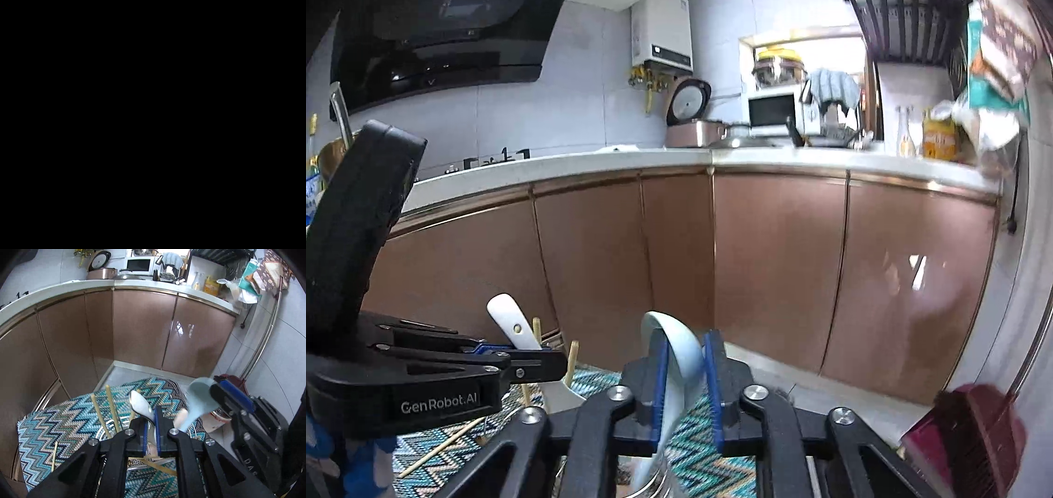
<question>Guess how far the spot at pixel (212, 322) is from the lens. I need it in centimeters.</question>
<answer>approx. 67.9 centimetres</answer>
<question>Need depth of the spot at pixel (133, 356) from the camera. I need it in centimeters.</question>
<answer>approx. 100.9 centimetres</answer>
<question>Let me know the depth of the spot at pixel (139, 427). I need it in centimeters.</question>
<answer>approx. 8.6 centimetres</answer>
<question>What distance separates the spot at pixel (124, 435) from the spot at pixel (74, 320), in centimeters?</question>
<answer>approx. 57.8 centimetres</answer>
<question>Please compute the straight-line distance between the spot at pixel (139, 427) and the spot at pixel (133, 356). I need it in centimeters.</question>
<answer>approx. 96.3 centimetres</answer>
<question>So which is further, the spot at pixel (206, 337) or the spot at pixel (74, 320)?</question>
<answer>the spot at pixel (206, 337)</answer>
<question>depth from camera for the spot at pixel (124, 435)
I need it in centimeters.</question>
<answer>approx. 7.5 centimetres</answer>
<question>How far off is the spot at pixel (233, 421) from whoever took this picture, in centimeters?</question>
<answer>approx. 8.9 centimetres</answer>
